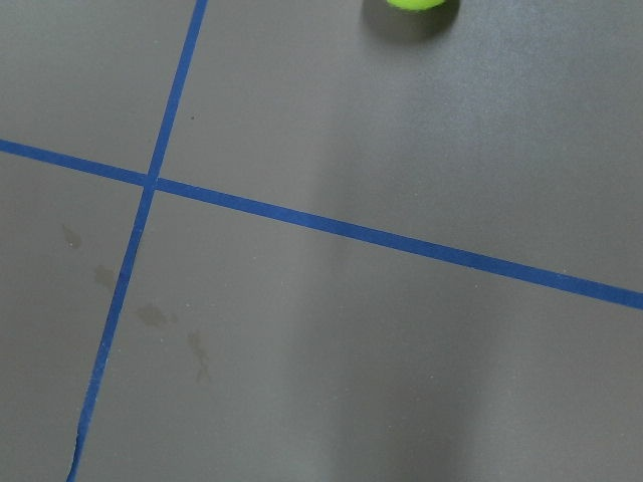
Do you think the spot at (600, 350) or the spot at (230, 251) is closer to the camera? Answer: the spot at (600, 350)
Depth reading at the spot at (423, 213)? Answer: ~324 millimeters
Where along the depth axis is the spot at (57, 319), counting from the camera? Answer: ~381 millimeters
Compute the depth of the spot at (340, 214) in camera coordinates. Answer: ~337 millimeters
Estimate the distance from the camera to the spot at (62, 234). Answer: ~387 millimeters
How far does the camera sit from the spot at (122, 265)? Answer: ~372 millimeters
